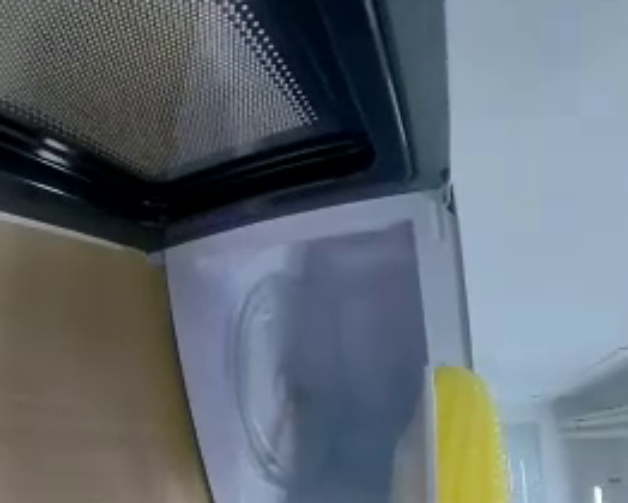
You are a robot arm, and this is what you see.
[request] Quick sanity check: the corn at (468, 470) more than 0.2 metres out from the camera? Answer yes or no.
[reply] no
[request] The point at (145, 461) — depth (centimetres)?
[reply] 23.5 centimetres
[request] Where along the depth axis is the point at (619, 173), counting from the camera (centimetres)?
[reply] 55.8 centimetres
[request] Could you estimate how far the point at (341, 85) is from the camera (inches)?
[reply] 6.2 inches
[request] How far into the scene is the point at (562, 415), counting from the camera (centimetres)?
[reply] 380.4 centimetres
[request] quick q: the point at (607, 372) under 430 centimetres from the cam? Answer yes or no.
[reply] yes
